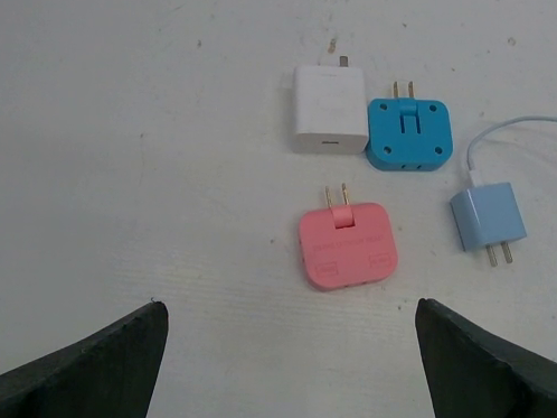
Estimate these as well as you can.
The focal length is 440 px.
Sorting detections by x ascending, would the blue adapter located at [411, 130] come after or before an object sitting exactly at the image centre?
after
If the picture loses rows of pixels from its bottom, does the blue square plug located at [487, 215] outlast the blue adapter located at [411, 130]?
no
Would pushing the blue square plug located at [487, 215] to the right, as seen from the camera, move it toward the pink adapter located at [348, 248]?
no
Which has less clearance from the photo's top edge, the blue square plug located at [487, 215] or the blue adapter located at [411, 130]?
the blue adapter
To grab the blue square plug located at [487, 215], should the operator jog the gripper to the right or left, as seen in the camera image?
right
Between the blue adapter located at [411, 130] and the image centre, which has the larger pixel x-coordinate, the object or the centre?
the object
